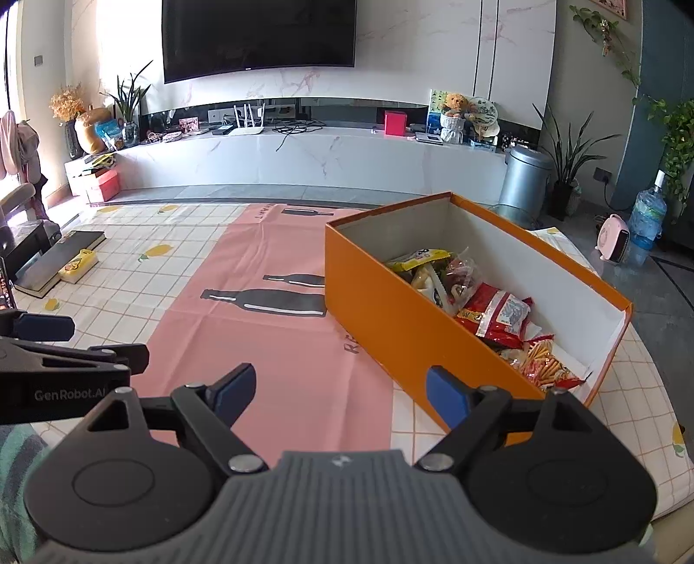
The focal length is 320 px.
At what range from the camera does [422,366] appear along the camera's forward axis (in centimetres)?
26.0

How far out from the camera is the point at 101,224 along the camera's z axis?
0.56 metres

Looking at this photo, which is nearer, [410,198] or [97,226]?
[97,226]

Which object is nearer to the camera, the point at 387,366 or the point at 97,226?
the point at 387,366

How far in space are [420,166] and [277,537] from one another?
182.6cm

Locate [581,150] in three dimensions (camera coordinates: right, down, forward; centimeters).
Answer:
(151.7, -90.6, 150.1)

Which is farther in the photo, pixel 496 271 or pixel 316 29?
pixel 316 29

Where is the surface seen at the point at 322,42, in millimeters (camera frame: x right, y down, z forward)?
(-107, -1363, 1379)

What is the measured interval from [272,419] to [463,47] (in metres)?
2.02

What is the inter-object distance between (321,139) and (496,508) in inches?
70.86

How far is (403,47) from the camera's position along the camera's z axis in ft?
4.68

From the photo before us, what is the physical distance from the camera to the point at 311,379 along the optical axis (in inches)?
11.82

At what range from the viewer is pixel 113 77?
1.52 metres

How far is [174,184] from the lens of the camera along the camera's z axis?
1.83 meters

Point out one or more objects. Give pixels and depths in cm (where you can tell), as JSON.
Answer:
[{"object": "long white marble media console", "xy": [303, 160], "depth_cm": 169.6}, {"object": "large wall-mounted television", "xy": [260, 37], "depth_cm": 136.8}, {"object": "teddy bear", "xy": [456, 106], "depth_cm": 153.2}, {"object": "water jug", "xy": [648, 216]}, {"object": "Wi-Fi router", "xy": [247, 131], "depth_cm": 167.1}]

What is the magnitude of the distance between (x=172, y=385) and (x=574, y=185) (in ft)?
7.45

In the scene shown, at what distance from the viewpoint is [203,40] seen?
1.37m

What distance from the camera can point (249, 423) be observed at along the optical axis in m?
0.26
